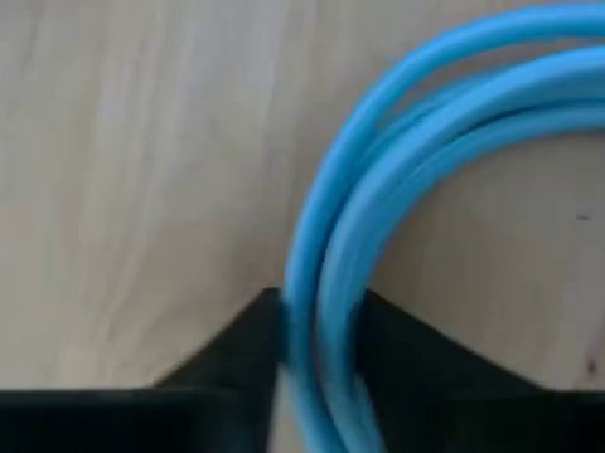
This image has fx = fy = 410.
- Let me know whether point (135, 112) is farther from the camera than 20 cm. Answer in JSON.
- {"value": false}
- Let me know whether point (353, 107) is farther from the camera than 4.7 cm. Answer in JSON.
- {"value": true}
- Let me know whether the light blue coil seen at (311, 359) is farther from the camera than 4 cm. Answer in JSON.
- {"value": true}
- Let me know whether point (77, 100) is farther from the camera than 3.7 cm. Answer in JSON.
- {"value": true}
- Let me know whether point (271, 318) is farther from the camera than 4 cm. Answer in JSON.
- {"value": true}
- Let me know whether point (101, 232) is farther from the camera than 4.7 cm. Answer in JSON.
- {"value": true}
